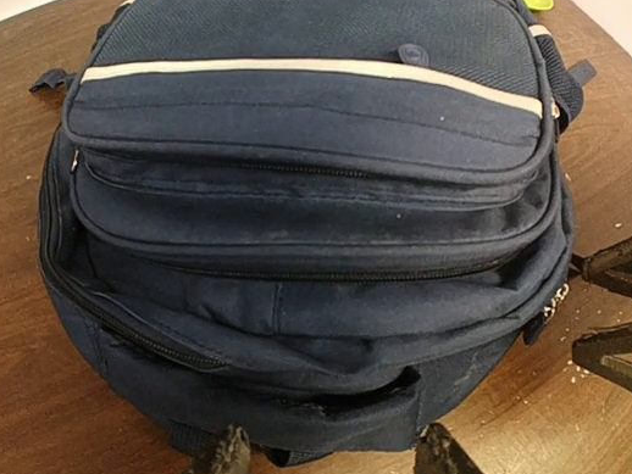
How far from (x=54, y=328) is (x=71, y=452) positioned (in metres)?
0.077

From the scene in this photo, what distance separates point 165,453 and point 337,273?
149 millimetres

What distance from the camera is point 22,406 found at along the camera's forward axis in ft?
0.628

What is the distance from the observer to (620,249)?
18.7 centimetres

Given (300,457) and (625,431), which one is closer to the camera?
(300,457)

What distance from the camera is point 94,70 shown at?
0.182m

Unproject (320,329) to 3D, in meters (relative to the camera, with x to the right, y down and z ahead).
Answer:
(0.001, 0.033, 0.144)

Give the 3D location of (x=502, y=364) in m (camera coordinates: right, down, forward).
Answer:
(0.121, 0.084, 0.241)

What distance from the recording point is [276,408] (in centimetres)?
15.4

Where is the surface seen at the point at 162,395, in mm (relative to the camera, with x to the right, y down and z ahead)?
(-68, 70, 163)

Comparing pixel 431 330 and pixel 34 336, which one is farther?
pixel 34 336

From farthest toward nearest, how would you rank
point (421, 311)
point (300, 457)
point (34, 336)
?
1. point (34, 336)
2. point (300, 457)
3. point (421, 311)

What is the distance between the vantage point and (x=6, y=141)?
10.93 inches

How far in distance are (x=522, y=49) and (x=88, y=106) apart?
0.724 ft

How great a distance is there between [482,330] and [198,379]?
114mm

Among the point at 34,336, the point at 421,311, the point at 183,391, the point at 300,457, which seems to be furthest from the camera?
the point at 34,336

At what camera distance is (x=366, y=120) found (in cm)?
14.8

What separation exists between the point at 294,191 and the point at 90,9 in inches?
16.52

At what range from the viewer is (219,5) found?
19.2cm

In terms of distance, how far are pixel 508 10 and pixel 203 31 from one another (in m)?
0.172

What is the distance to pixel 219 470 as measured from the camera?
7.5cm

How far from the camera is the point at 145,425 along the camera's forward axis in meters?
0.201

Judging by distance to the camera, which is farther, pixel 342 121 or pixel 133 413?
pixel 133 413
